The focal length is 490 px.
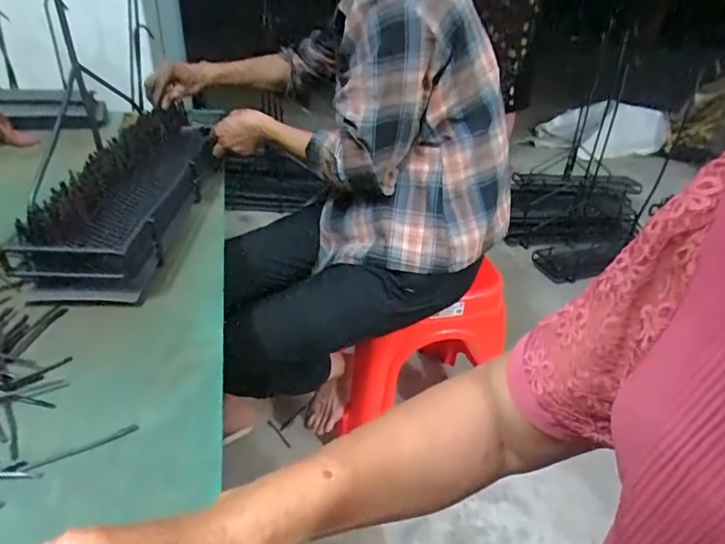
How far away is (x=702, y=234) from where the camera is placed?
0.212 metres

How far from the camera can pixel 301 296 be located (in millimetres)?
839

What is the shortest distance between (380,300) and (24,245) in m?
0.495

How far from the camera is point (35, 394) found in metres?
0.509

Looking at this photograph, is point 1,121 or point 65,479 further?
point 1,121

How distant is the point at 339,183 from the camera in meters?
0.787

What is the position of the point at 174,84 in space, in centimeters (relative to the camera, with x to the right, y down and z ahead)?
(-36.4, -36.5, 95.7)

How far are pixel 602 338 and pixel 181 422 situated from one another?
417mm

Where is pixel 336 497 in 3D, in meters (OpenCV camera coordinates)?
(-0.015, 0.128, 0.276)

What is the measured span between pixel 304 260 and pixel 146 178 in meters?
0.303

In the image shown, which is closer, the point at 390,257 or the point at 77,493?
the point at 77,493

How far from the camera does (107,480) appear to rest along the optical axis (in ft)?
1.470

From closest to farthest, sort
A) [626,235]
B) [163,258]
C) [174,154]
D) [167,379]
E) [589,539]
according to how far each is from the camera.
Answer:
1. [167,379]
2. [163,258]
3. [174,154]
4. [589,539]
5. [626,235]

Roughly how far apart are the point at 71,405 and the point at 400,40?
59.8 cm

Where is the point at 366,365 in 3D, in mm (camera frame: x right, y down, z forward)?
(10, 204, 1064)

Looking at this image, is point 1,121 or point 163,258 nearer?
point 163,258

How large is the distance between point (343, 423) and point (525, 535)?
0.454 meters

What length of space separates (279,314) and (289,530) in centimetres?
59.4

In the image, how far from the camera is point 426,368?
153.8cm

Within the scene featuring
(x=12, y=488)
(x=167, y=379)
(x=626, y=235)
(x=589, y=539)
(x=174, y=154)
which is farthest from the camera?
(x=626, y=235)

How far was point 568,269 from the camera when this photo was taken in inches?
77.92

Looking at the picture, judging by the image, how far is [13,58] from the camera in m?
1.623

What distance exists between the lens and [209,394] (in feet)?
1.729
